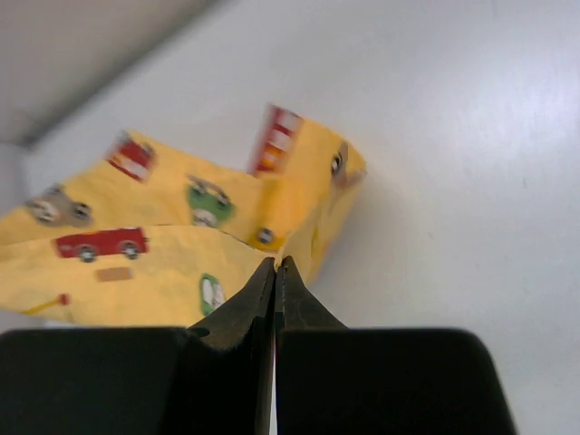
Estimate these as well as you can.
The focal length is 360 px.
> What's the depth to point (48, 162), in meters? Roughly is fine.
0.73 meters
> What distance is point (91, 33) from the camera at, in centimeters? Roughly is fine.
49 centimeters
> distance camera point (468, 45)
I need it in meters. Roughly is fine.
0.34 meters
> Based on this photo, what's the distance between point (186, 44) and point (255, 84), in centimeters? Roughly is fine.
16 centimeters
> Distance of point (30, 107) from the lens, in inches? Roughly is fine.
24 inches
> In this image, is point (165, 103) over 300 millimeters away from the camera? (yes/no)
yes
